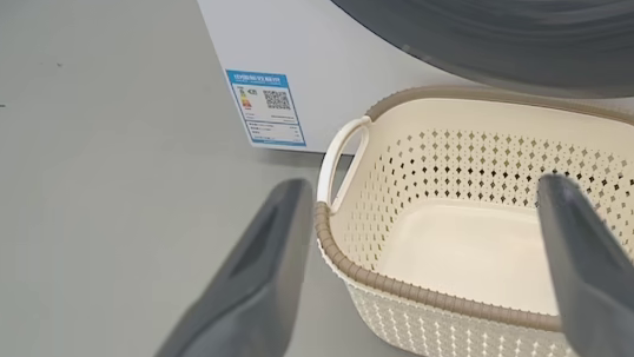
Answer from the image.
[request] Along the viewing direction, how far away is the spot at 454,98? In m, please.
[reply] 0.503 m
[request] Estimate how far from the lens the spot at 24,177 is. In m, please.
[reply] 0.742 m
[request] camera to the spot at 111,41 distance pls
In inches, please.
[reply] 35.8 in
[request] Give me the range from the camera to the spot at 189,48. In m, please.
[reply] 0.866 m
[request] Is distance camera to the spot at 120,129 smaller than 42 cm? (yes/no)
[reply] No
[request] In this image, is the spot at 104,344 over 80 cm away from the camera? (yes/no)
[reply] No
